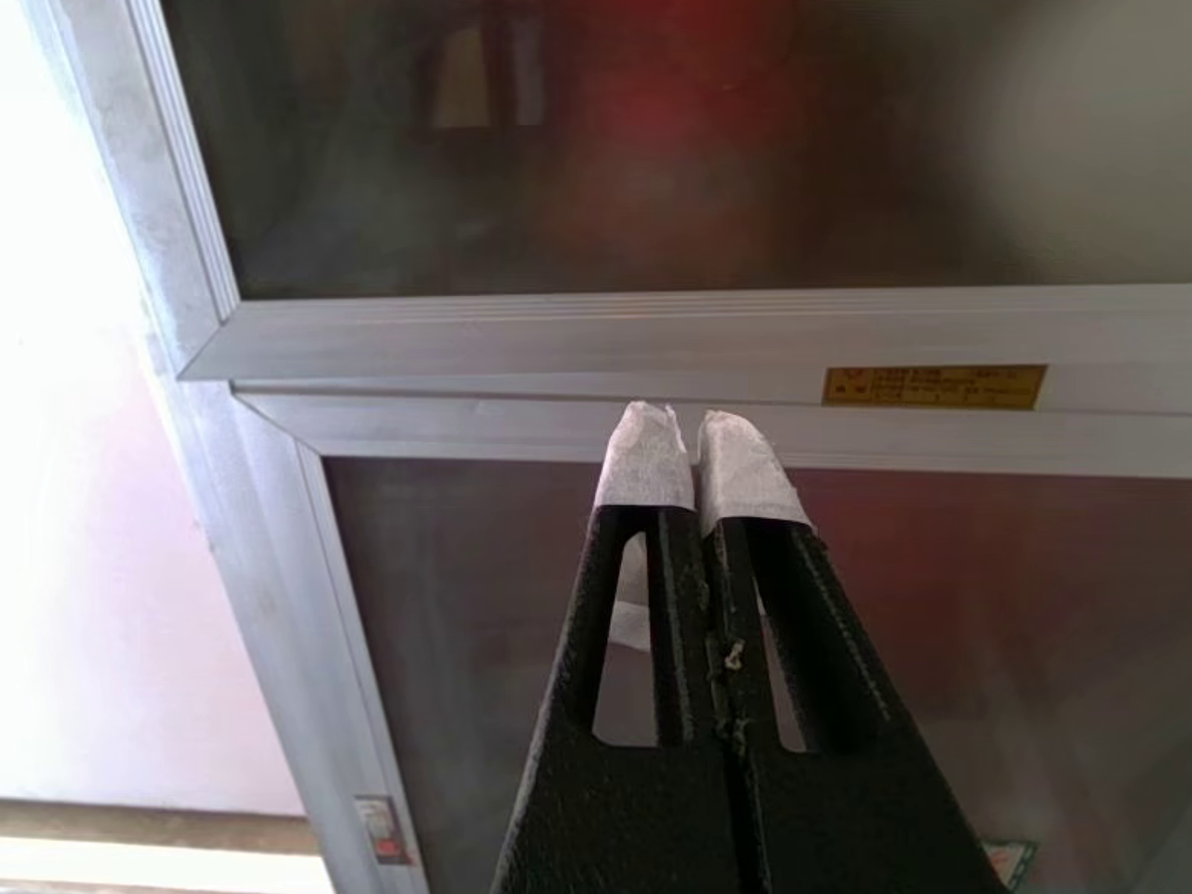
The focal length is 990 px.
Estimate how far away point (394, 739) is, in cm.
58.3
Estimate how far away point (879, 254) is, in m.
0.368
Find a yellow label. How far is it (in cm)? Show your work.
Location: (943, 385)
Edge pixels: (824, 387), (1040, 387)
Apparent size = 1040 - 824 = 216 px
Actual size ≈ 8.5 cm
Distance = focal length · actual size / apparent size = 990 · 8.5 / 216 = 39.0 cm
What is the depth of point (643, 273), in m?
0.381
